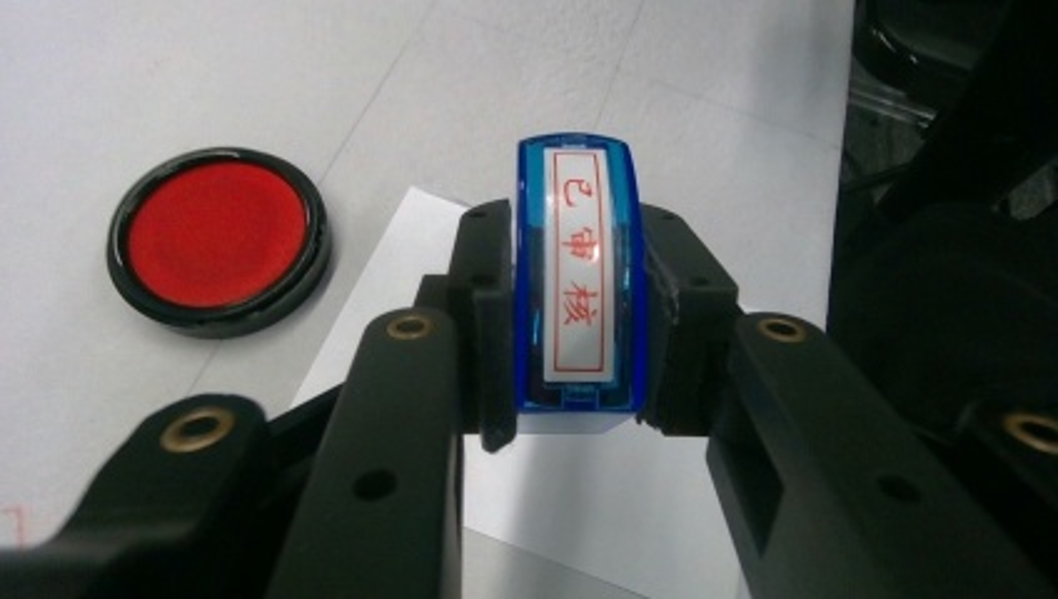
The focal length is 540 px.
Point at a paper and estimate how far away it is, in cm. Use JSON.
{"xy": [597, 500], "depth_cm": 16.9}
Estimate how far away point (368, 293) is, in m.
0.189
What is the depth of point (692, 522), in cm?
16.9
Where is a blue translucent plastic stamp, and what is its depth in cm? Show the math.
Location: (577, 263)
Opposite edges: (580, 136), (580, 413)
Apparent size = 413 − 136 = 277 px
Actual size ≈ 5.3 cm
Distance = focal length × actual size / apparent size = 540 × 5.3 / 277 = 10.3 cm
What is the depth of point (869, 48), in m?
0.628
